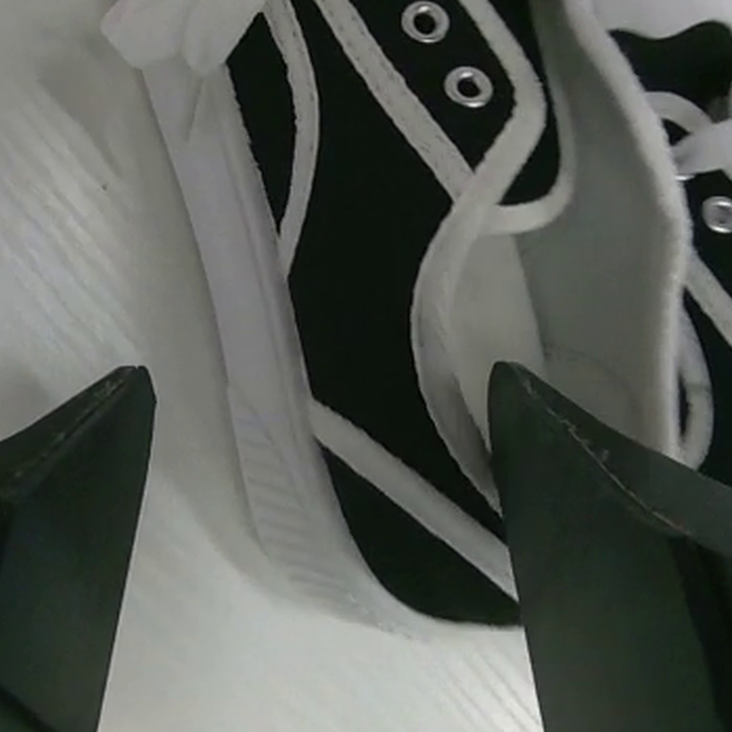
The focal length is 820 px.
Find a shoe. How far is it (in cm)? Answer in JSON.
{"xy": [358, 28], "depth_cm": 14.7}
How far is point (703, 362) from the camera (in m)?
0.192
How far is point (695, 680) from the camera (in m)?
0.066
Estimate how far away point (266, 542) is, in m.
0.198
